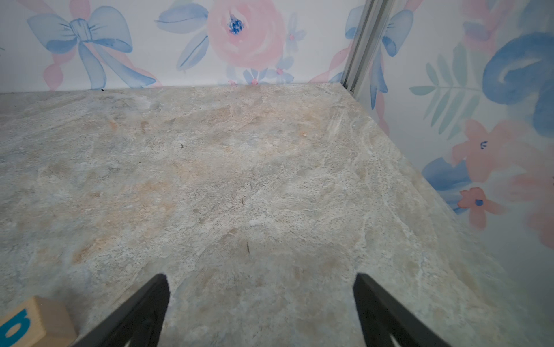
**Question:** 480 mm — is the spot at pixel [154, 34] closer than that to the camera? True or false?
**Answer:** true

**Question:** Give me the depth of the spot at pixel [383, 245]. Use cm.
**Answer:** about 19.2 cm

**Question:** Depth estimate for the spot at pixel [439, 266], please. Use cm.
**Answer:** about 18.2 cm

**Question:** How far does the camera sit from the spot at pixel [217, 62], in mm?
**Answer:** about 382 mm

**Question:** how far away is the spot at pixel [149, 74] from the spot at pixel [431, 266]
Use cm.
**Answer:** about 50.0 cm

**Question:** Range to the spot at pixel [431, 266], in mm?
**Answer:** about 182 mm

